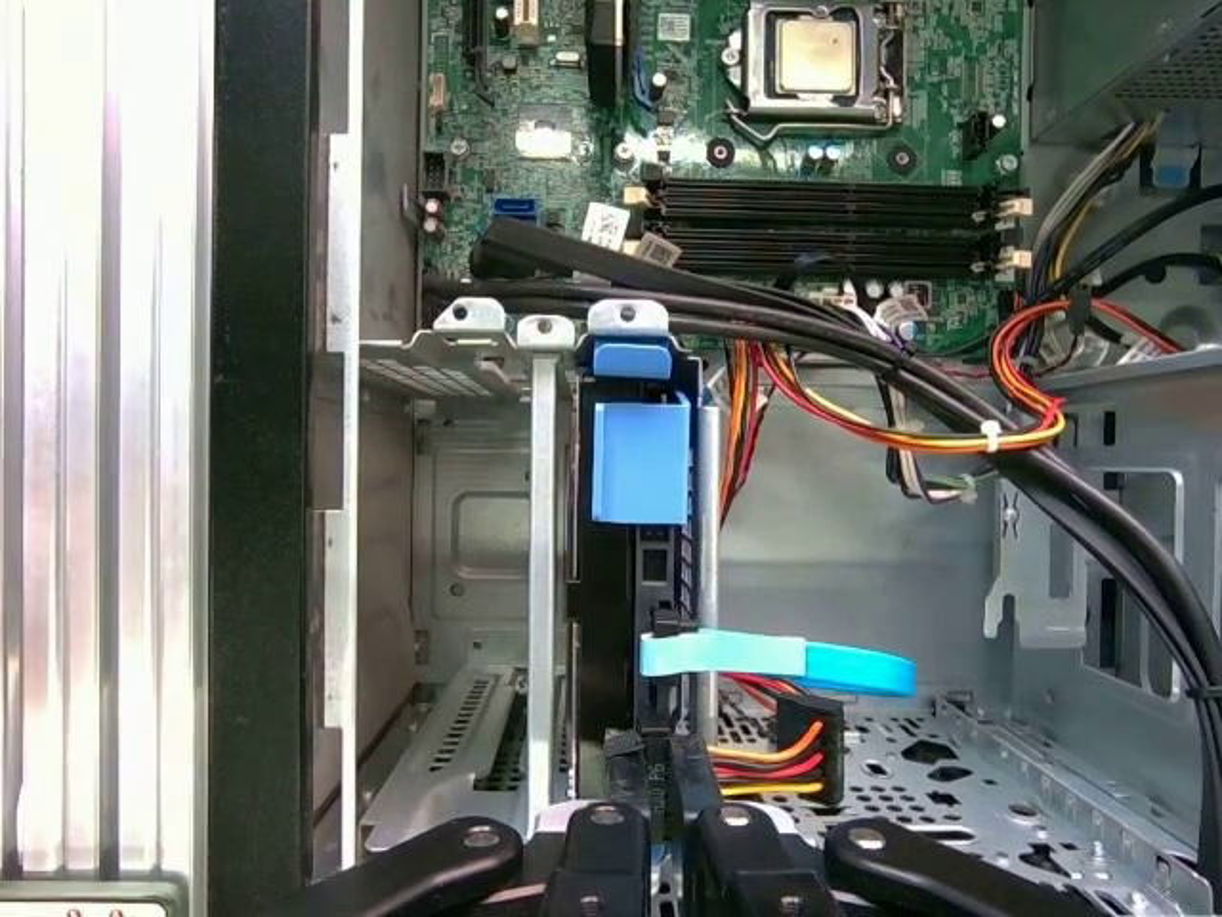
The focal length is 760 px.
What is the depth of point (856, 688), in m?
0.162
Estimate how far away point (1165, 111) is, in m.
0.290
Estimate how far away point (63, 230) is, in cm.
31.6
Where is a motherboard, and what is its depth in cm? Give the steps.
Location: (760, 138)
Opposite edges: (422, 175), (1020, 175)
Size in pixels = 1020 - 422 = 598 px
Physical size ~ 24.4 cm
Depth = focal length * physical size / size in pixels = 760 * 24.4 / 598 = 31.0 cm
